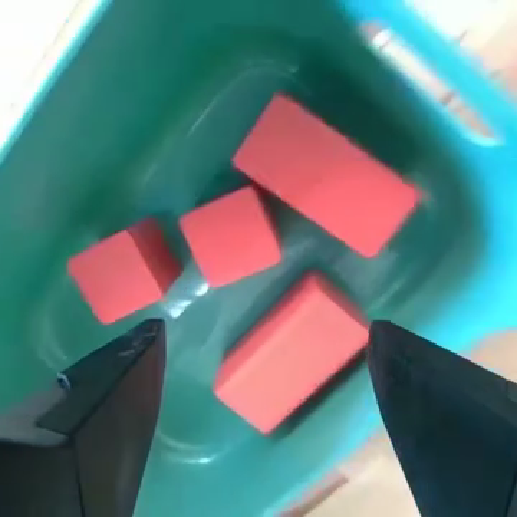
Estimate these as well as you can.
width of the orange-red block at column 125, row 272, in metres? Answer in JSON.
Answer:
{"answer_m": 0.039}
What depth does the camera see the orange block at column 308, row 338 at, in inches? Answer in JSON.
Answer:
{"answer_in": 6.9}
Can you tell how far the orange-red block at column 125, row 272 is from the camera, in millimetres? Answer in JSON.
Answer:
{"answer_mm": 177}
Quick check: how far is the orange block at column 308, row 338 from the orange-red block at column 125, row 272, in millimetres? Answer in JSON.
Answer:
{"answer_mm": 74}
